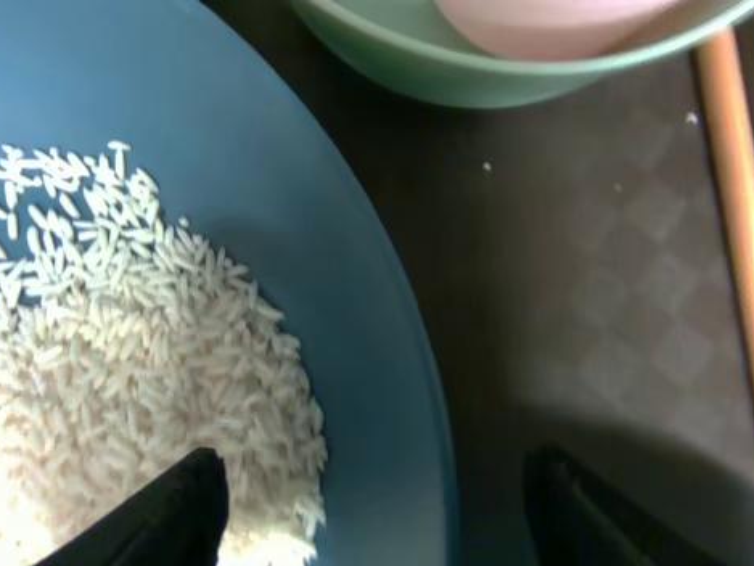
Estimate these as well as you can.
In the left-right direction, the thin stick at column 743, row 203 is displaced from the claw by nine centimetres to the right.
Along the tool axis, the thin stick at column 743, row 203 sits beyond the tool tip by five centimetres.
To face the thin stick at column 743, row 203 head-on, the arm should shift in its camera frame up.
